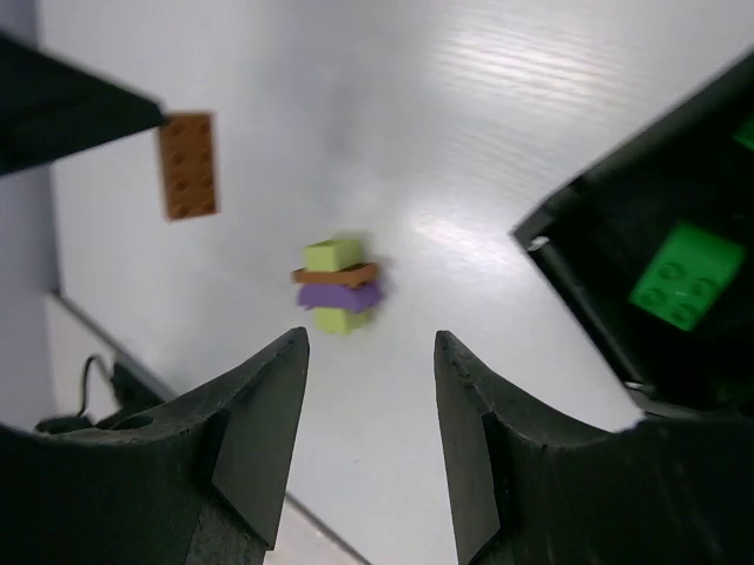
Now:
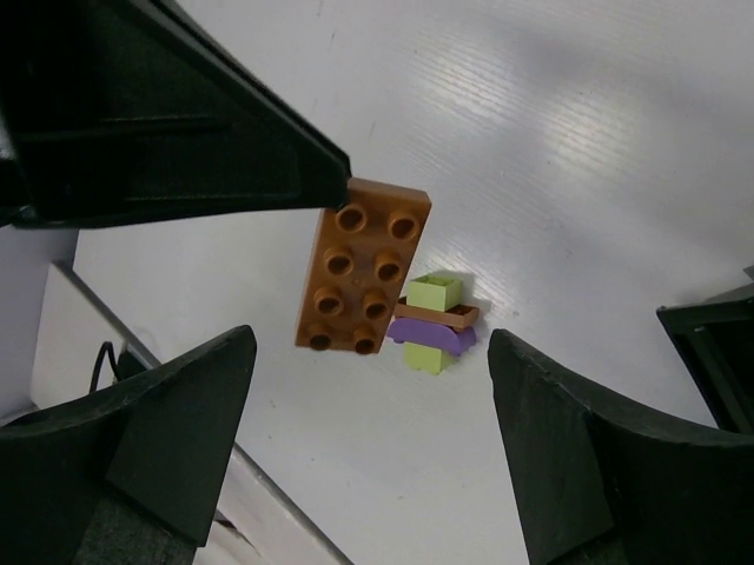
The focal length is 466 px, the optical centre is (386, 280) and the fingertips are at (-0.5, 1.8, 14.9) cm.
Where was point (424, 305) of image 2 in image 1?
[320, 269]
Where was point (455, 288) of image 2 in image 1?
[348, 248]
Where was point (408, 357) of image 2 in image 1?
[319, 322]
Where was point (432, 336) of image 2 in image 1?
[333, 296]
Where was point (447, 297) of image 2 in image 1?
[338, 256]
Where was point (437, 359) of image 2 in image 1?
[341, 319]
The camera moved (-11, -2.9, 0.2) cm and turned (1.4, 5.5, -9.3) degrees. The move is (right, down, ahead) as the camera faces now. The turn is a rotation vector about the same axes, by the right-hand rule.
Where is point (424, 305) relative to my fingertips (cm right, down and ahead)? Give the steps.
Same point in image 1: (320, 269)
Lens distortion: small
Without the rotation = (320, 269) rotated by (-1.4, -5.5, 9.3) degrees = (276, 266)
Parallax in x = 276 - 424 = -148 px
Pixels from centre = 276 - 386 = -110 px
Depth = (focal length * move right - pixels from centre * move ahead) / parallax = (466 * (-11) - (-110) * 0.2) / (-148) = (-5126 - (-22)) / (-148) = -5104 / (-148) = 34.5 cm
Right of the camera = (x - centre x) * depth / focal length = (424 - 386) * 34.5 / 466 = 2.8 cm
Down from the camera = (y - centre y) * depth / focal length = (305 - 280) * 34.5 / 466 = 1.9 cm
From the fingertips = (right, down, depth) - fingertips = (2.8, 1.9, 34.5) - (-0.5, 1.8, 14.9) = (3.3, 0.1, 19.6) cm
Would the fingertips close on that exact spot? no
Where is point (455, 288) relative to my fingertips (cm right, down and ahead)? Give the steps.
Same point in image 1: (348, 248)
Lens distortion: small
Without the rotation = (348, 248) rotated by (-1.4, -5.5, 9.3) degrees = (308, 250)
Parallax in x = 308 - 455 = -147 px
Pixels from centre = 308 - 386 = -78 px
Depth = (focal length * move right - pixels from centre * move ahead) / parallax = (466 * (-11) - (-78) * 0.2) / (-147) = (-5126 - (-15.6)) / (-147) = -5110.4 / (-147) = 34.8 cm
Right of the camera = (x - centre x) * depth / focal length = (455 - 386) * 34.8 / 466 = 5.2 cm
Down from the camera = (y - centre y) * depth / focal length = (288 - 280) * 34.8 / 466 = 0.6 cm
From the fingertips = (right, down, depth) - fingertips = (5.2, 0.6, 34.8) - (-0.5, 1.8, 14.9) = (5.7, -1.2, 19.9) cm
Would the fingertips close on that exact spot? no
